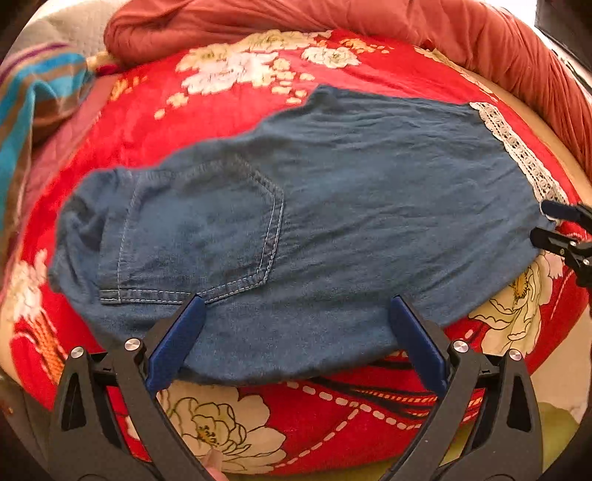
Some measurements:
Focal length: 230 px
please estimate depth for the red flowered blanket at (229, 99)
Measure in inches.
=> 9.2 in
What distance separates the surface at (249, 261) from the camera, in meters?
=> 0.116 m
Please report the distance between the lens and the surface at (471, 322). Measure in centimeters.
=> 9.9 cm
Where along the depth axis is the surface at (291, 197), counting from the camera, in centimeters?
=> 13.8 cm
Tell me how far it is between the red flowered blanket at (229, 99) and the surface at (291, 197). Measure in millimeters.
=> 189 mm
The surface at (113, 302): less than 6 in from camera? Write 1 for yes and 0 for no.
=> 1
